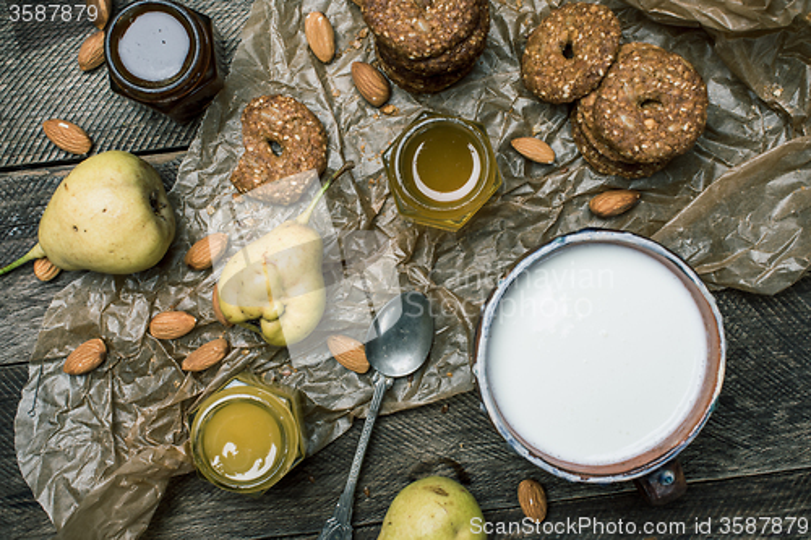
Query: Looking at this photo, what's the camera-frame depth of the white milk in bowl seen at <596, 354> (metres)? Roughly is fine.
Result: 0.28 m
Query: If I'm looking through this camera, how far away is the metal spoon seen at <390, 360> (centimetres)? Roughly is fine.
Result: 33 cm
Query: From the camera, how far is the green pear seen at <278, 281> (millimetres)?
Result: 316 mm
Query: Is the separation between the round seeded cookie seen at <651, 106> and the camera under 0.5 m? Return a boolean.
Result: true
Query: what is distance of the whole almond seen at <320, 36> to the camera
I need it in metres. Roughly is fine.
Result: 0.33 m
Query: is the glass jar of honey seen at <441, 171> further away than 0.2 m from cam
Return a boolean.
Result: true
